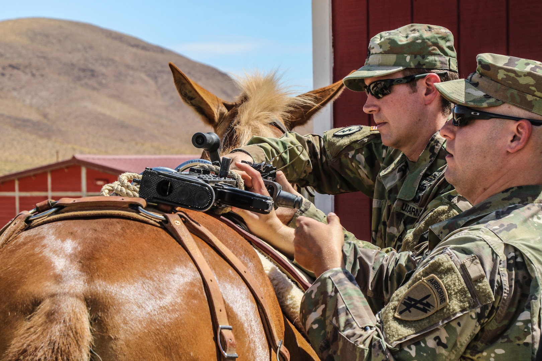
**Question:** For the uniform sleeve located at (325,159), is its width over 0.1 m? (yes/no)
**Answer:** yes

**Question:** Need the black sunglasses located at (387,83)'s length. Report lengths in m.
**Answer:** Lengthwise, the black sunglasses located at (387,83) comes in at around 0.22 m.

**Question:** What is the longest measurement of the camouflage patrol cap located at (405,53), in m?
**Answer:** Physically, the camouflage patrol cap located at (405,53) is about 0.31 m in length.

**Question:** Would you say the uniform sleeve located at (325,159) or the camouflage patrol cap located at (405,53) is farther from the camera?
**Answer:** Between the camouflage patrol cap located at (405,53) and the uniform sleeve located at (325,159), the one that lies farther from the camera is the uniform sleeve.

